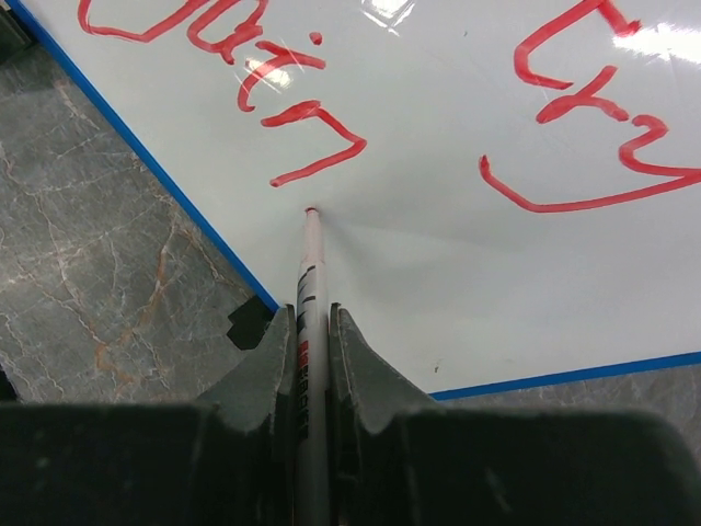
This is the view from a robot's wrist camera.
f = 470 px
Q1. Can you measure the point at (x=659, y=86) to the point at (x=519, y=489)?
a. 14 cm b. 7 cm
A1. a

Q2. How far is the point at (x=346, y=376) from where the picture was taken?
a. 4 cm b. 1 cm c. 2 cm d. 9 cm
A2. d

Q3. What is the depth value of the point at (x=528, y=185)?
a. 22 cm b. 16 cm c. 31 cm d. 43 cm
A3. b

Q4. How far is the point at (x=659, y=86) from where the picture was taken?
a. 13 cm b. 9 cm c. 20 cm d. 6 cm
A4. a

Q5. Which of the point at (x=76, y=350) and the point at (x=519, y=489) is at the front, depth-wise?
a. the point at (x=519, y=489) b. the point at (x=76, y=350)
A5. a

